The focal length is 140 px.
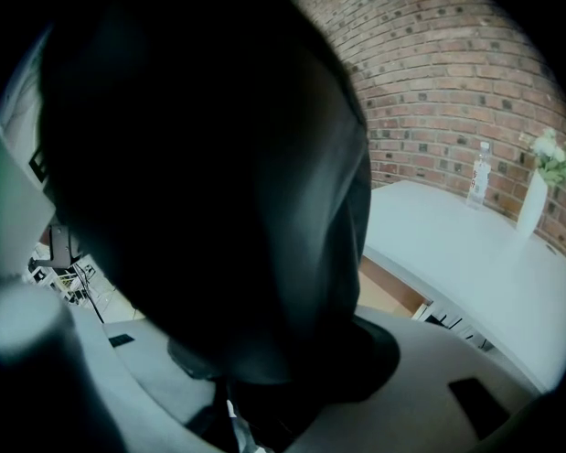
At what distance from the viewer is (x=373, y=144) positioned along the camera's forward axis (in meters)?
0.624

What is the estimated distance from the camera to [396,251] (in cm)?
21.0

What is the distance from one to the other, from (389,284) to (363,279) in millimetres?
106

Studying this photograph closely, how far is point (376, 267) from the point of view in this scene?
32.3cm

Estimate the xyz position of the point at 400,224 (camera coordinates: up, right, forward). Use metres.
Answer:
(0.006, 0.285, 0.274)

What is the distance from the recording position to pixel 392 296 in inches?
12.56

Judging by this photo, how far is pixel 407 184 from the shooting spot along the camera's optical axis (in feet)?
1.606

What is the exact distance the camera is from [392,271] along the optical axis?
10.27 inches

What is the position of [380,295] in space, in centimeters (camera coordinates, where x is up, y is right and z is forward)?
(-21.0, 30.0, 34.5)

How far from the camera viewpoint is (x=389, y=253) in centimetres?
20.8

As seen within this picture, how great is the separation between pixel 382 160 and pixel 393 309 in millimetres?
720

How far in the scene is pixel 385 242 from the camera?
0.769 feet

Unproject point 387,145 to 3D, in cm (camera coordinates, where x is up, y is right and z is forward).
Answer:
(42.3, 54.1, 56.2)

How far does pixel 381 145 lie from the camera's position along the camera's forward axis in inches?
23.15
